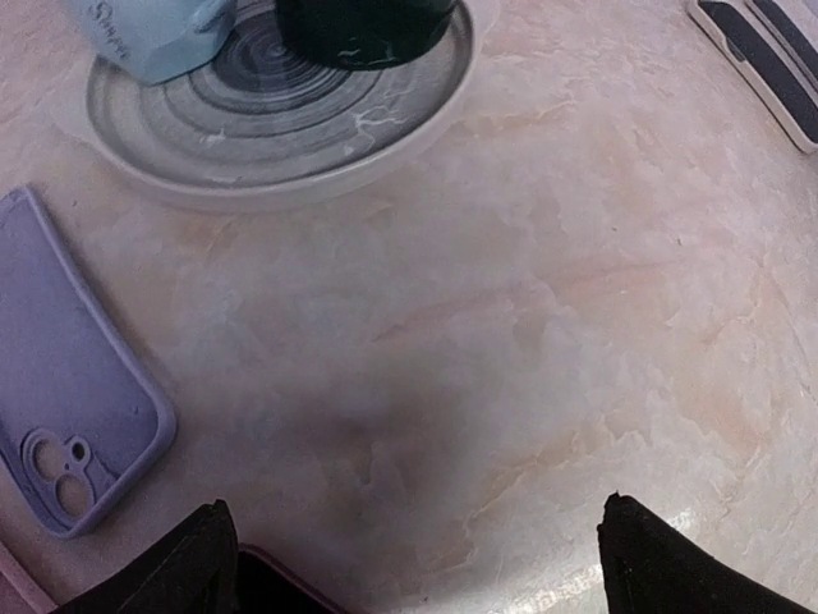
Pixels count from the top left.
Looking through the wrist camera, on which side of the gripper would you find the light blue mug located at (157, 39): left or right? Answer in JSON.
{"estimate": "left"}
Would it be false to say the dark mug located at (353, 35) is to the left of the light blue mug located at (157, 39) from the camera's view? Answer in JSON.
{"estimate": "yes"}
Scanning sideways across the image, starting from which edge, left or right, would the lavender phone case located at (86, 418) turn up later? Answer in JSON.
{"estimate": "right"}
